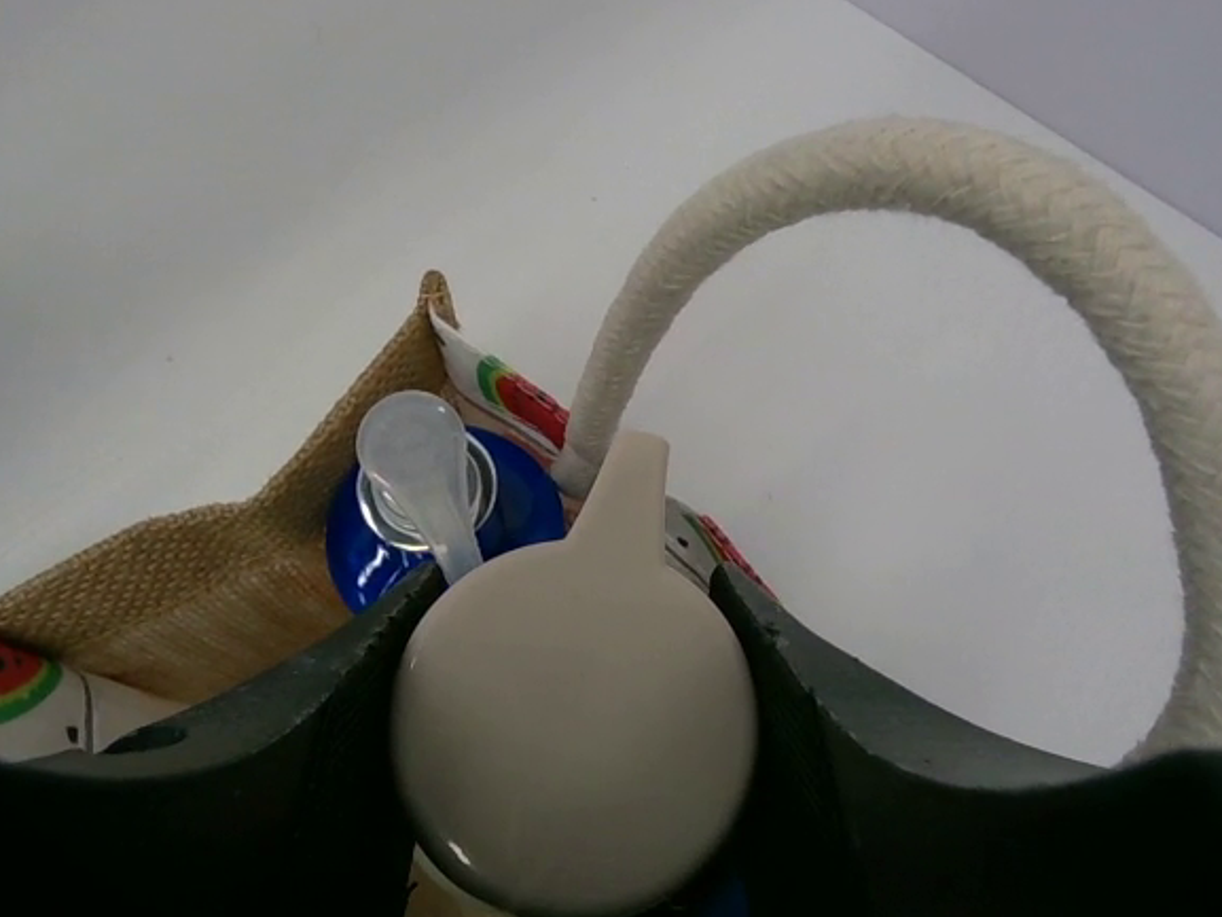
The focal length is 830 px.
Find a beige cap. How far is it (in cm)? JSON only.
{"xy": [577, 721], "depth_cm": 10.0}
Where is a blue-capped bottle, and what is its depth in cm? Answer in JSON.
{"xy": [439, 488], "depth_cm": 14.6}
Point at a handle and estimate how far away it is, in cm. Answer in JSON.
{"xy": [985, 181], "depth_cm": 8.2}
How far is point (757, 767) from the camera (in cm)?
11.3
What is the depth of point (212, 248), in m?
0.385
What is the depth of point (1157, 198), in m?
0.407
